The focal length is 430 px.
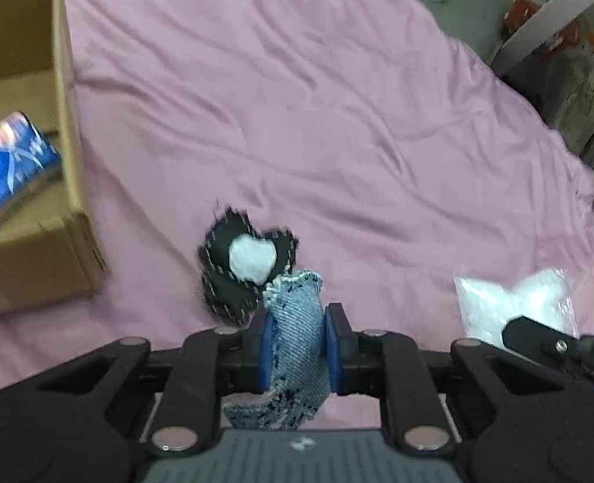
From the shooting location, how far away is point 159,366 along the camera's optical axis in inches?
3.61

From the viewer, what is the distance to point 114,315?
227 mm

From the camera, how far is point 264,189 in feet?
0.950

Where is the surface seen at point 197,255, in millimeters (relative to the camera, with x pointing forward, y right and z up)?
(256, -60, -9)

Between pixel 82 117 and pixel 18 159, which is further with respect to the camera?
pixel 82 117

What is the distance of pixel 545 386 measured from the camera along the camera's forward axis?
0.245 feet

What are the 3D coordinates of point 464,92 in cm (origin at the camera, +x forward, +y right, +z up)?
(42.2, 18.2, 15.9)

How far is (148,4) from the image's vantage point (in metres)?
0.338

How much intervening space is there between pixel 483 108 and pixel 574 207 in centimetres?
16.2

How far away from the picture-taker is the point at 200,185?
0.911ft

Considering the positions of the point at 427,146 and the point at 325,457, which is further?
the point at 427,146

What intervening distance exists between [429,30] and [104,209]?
0.411 metres

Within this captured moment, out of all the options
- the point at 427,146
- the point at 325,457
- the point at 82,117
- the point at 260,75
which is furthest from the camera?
the point at 427,146

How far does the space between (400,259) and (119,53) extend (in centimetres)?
27.5

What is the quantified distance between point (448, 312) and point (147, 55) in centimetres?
31.1

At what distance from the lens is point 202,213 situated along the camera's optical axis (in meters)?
0.270

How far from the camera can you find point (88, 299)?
0.226 m

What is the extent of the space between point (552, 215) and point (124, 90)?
43.0 cm

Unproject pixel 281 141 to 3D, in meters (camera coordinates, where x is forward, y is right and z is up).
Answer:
(0.322, -0.012, 0.076)

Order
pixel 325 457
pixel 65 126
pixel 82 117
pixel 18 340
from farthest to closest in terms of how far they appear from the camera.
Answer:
pixel 82 117, pixel 18 340, pixel 65 126, pixel 325 457

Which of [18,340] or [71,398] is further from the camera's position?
[18,340]

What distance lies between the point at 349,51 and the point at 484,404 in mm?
390

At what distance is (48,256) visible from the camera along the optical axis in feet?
0.532
